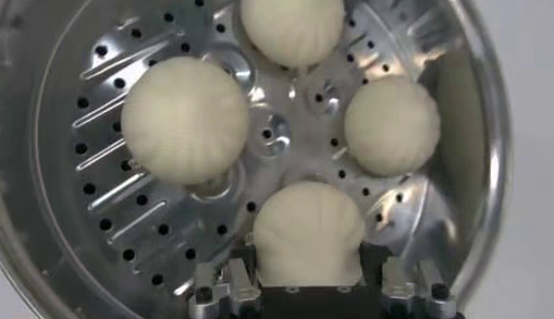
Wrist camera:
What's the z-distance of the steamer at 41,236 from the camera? ~19 cm
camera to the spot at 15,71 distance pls ~20 cm
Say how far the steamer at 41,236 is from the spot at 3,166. ~4 cm
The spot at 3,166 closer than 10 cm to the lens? Nope
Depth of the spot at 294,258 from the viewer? ~22 cm
